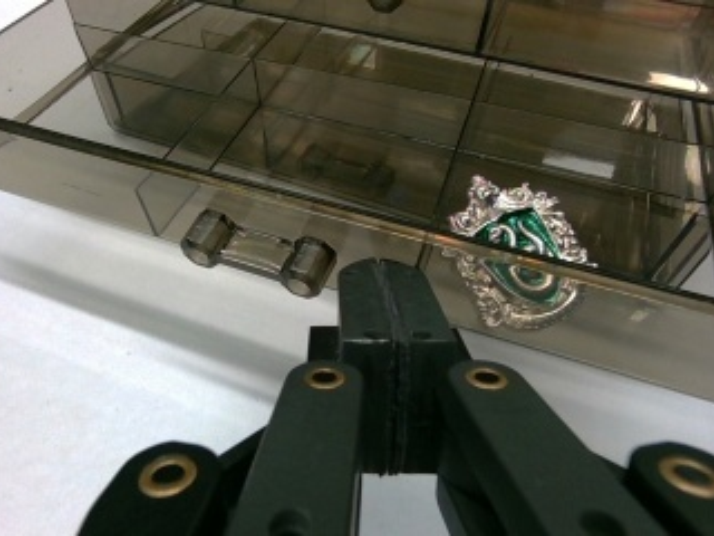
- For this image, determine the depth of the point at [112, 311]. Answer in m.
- about 0.151 meters
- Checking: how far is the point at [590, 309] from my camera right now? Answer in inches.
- about 3.5 inches
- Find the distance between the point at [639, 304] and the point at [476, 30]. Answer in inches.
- about 3.3 inches
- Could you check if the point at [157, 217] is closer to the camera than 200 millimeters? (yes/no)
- yes
